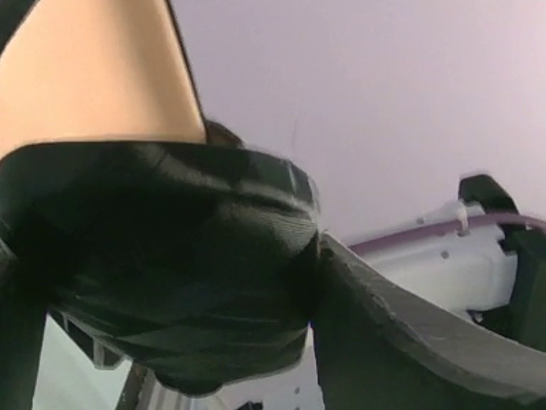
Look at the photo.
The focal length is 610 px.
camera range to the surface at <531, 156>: 824 mm.
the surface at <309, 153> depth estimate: 798 mm.
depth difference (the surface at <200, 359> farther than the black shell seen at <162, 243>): 26 mm.
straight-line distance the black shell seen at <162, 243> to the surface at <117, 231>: 8 mm.
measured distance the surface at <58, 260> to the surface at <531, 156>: 803 mm.
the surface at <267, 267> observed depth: 117 mm.
